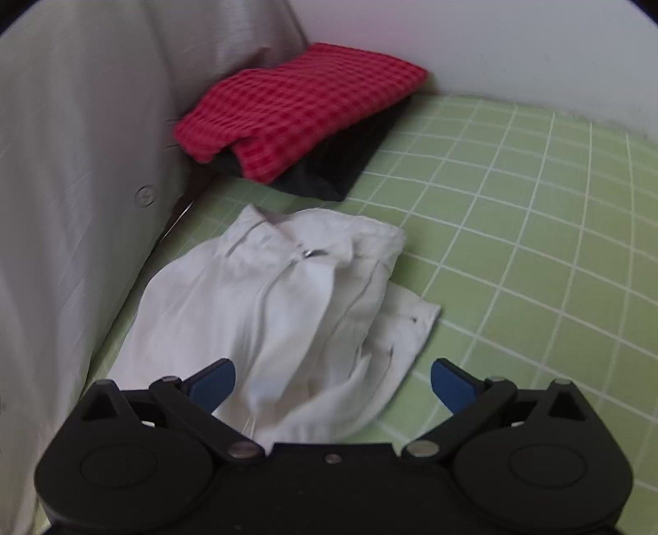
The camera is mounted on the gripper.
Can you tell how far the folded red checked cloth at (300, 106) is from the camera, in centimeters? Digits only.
25.0
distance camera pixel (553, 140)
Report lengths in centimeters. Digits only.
21.3
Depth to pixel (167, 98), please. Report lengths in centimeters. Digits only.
28.7
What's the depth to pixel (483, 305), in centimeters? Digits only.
17.8
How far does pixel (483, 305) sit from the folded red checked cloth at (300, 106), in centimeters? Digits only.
23.1
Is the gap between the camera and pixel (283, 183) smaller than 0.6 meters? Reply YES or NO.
YES.
